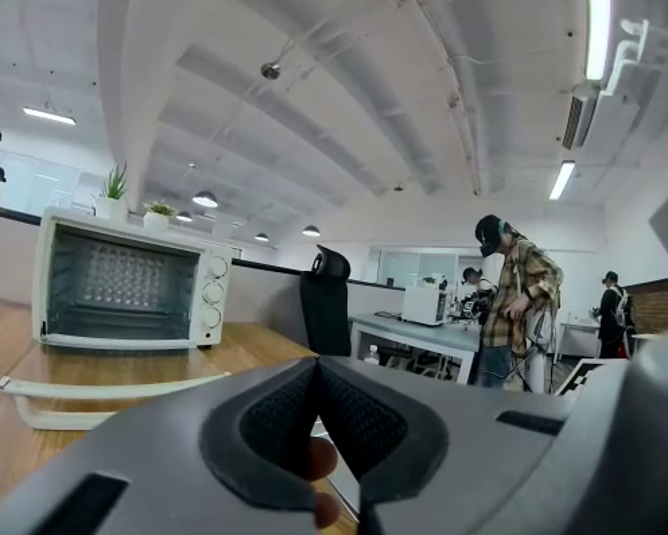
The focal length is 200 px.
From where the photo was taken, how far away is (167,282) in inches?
20.64

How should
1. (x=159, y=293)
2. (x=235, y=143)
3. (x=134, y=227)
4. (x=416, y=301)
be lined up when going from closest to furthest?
(x=134, y=227), (x=159, y=293), (x=416, y=301), (x=235, y=143)

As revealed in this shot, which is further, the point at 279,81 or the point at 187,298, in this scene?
the point at 279,81

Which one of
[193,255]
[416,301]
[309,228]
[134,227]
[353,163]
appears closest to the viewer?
[134,227]

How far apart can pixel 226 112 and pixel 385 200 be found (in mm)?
4498

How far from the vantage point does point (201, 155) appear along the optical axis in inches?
147.17

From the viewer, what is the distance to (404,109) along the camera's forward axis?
8.488ft

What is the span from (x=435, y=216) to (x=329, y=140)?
319.3 centimetres

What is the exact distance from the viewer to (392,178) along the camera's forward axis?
4.841 meters

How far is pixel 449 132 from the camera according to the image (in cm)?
284.4

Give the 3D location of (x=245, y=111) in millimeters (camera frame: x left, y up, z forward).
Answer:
(1513, 2774, 2832)

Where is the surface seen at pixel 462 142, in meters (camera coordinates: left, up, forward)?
(-2.133, 2.003, 2.725)

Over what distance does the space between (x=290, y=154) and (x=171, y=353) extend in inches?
187.39

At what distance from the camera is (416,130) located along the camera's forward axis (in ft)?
9.838

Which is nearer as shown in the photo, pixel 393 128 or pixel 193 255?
pixel 193 255

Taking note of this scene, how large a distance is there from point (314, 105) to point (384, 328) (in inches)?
136.64

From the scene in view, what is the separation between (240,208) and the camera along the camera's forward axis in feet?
19.074

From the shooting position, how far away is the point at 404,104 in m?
2.502

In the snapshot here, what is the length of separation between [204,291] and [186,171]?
5662 millimetres

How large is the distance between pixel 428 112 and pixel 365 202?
3.461 meters

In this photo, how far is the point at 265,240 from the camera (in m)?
6.270

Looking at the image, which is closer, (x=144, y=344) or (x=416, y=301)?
(x=144, y=344)

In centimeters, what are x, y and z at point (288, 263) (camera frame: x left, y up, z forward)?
(141.0, 12.2, 624.7)
